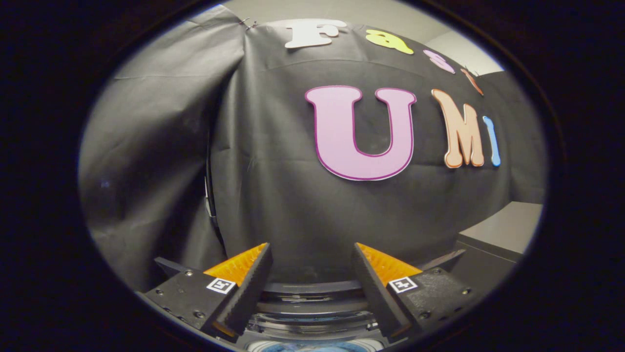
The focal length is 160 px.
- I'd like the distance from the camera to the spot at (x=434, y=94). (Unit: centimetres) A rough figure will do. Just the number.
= 31
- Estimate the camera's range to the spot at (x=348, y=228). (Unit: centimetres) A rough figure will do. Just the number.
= 42
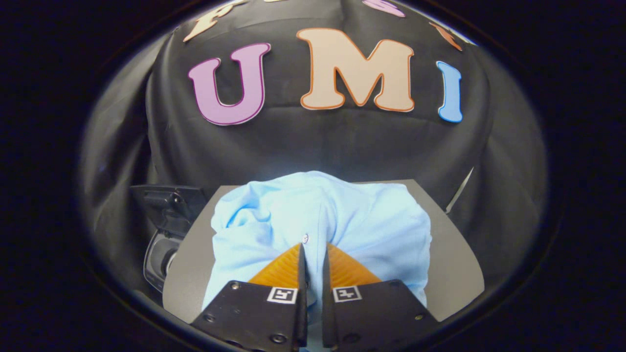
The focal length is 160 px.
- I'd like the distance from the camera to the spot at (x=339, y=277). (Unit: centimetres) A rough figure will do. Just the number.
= 8
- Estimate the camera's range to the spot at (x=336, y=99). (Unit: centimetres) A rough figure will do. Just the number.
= 36
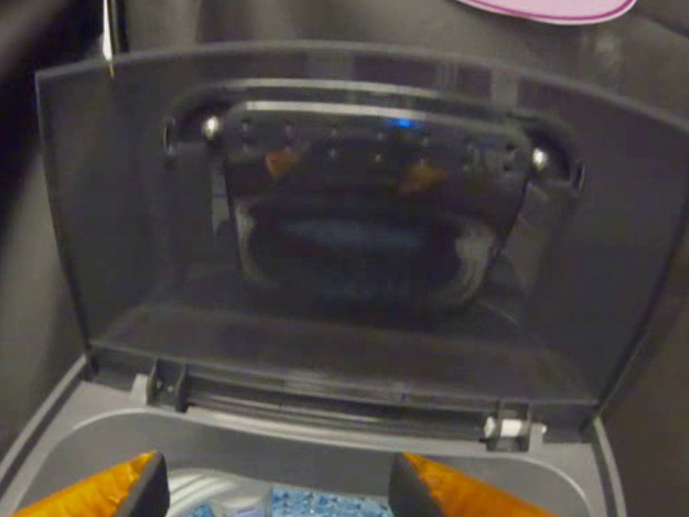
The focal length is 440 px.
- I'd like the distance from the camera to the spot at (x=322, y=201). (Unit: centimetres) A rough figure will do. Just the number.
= 20
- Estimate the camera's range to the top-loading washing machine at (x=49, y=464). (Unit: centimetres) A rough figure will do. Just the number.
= 19
